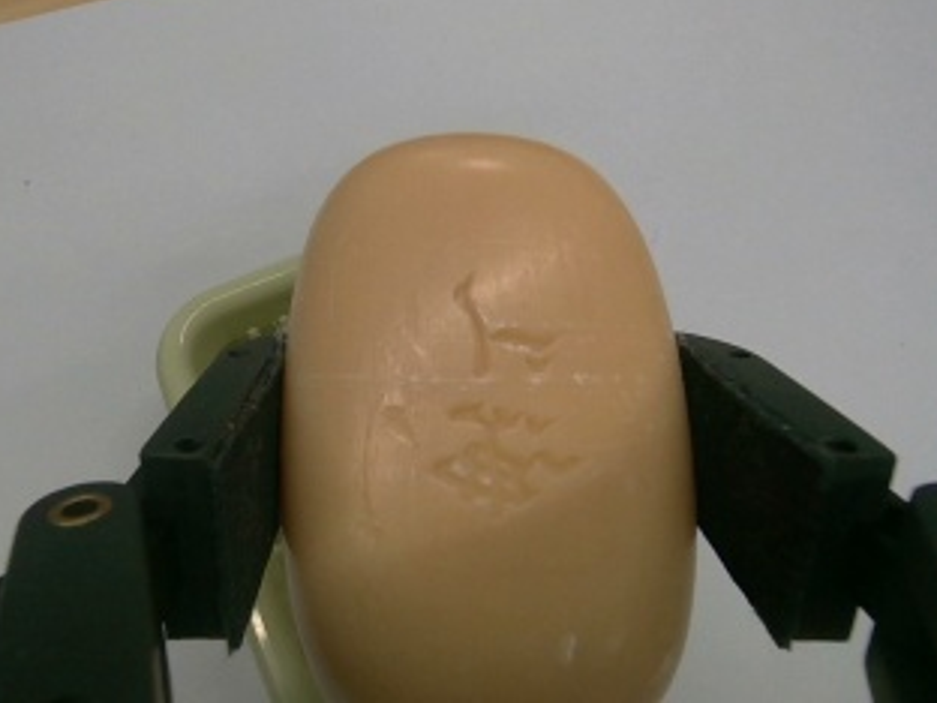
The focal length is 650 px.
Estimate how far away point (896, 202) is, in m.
0.228
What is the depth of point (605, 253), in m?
0.087
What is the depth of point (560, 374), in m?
0.079
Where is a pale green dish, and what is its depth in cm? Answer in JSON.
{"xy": [235, 310], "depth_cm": 16.7}
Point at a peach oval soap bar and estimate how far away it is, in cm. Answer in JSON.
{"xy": [488, 485], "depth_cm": 7.4}
